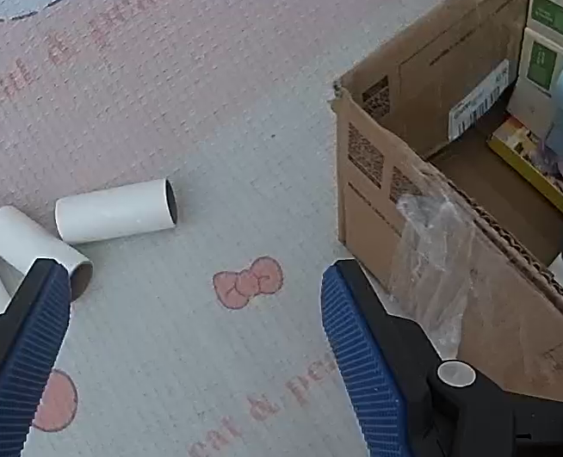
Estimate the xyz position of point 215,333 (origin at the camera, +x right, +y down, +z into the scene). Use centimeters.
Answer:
(-5.0, 8.4, 41.1)

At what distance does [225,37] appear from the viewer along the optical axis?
18.23 inches

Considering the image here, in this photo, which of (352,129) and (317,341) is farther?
(317,341)

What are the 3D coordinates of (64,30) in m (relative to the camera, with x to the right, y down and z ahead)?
(-0.182, -0.163, 0.395)

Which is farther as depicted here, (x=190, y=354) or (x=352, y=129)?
(x=190, y=354)

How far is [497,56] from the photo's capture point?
35.9 cm

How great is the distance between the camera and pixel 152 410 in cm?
39.0

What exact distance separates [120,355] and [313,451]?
0.171m

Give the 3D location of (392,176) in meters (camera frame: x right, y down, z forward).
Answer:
(0.056, -0.025, 0.263)

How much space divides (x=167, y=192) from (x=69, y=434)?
0.223 meters

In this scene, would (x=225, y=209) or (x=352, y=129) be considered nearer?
(x=352, y=129)

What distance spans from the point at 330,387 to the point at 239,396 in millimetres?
68

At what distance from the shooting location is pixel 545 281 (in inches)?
8.06

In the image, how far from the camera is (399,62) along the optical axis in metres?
0.289

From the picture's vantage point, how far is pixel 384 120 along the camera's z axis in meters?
0.315

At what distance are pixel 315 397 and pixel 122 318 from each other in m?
0.168

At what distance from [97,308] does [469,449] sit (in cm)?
40.2

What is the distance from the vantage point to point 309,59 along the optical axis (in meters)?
0.508

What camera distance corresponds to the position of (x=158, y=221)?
0.438m

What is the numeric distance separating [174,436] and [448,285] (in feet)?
0.773

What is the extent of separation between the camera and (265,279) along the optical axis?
1.398 feet
